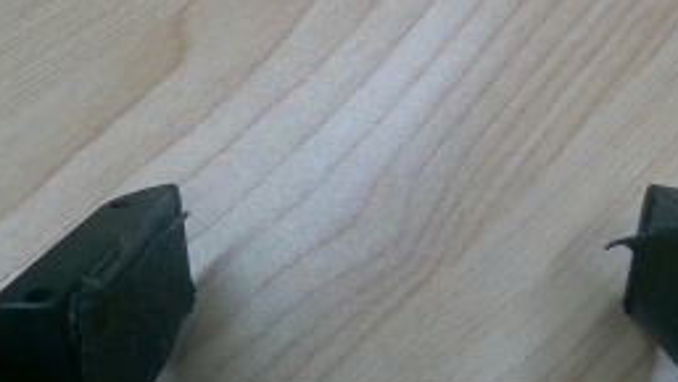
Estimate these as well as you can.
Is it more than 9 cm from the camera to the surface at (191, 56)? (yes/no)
yes
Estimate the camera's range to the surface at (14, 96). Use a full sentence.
Looking through the camera, the surface at (14, 96) is about 12.5 cm away.
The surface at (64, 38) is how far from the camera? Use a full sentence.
The surface at (64, 38) is at a depth of 13.1 cm.
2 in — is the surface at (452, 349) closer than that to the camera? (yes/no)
no
